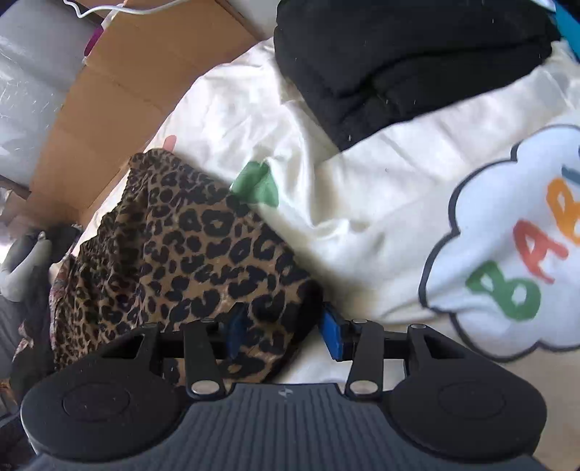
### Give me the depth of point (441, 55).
13.5cm.

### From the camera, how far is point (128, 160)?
54.9cm.

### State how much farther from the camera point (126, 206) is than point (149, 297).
10.0cm.

